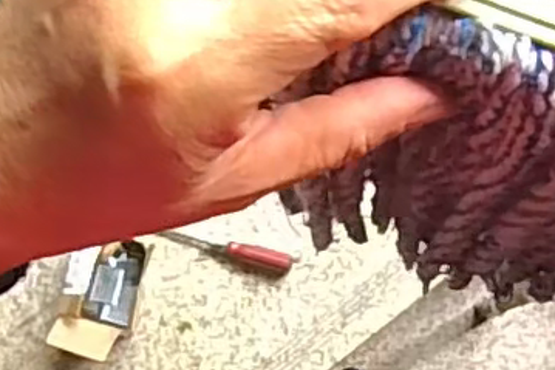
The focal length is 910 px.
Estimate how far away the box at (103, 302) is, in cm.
108.9
